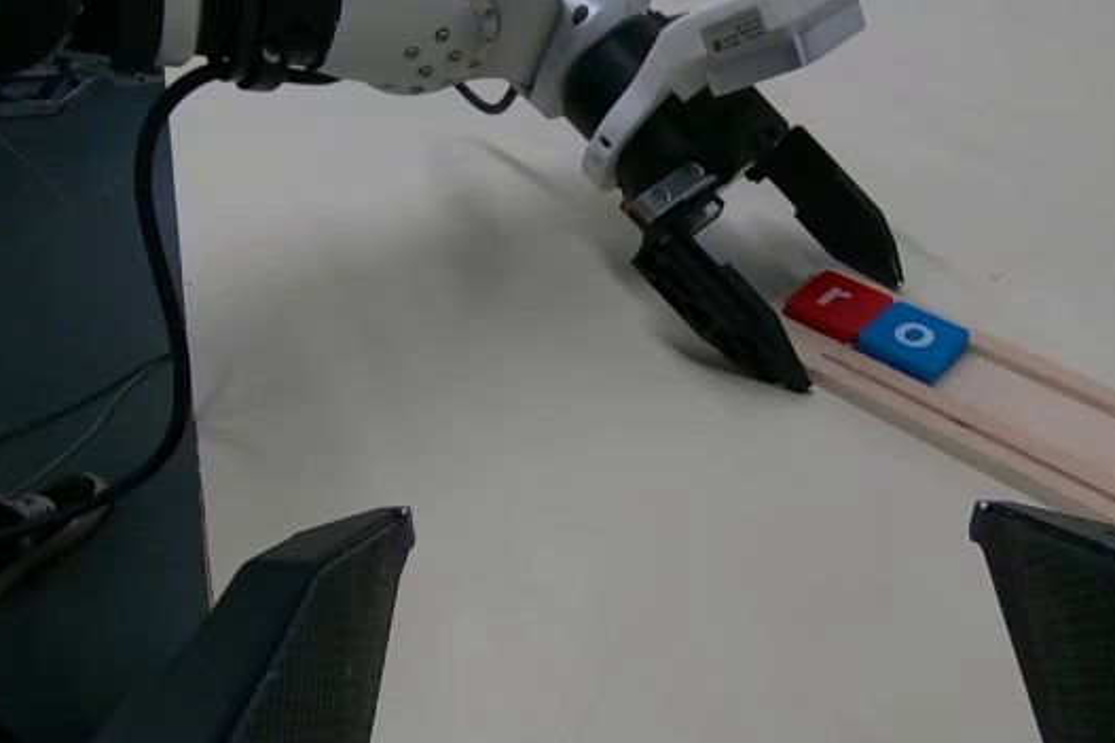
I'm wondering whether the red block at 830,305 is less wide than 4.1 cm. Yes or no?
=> yes
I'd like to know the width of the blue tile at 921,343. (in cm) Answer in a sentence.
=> The width of the blue tile at 921,343 is 3.3 cm.
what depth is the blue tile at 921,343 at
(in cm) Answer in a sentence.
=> The z-distance from the camera to the blue tile at 921,343 is 29.9 cm.
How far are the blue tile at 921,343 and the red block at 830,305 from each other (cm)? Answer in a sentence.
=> The segment joining the blue tile at 921,343 and the red block at 830,305 has a length of 3.7 cm.
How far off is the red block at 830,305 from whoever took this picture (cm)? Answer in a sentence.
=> In camera coordinates, the red block at 830,305 has a depth of 31.7 cm.
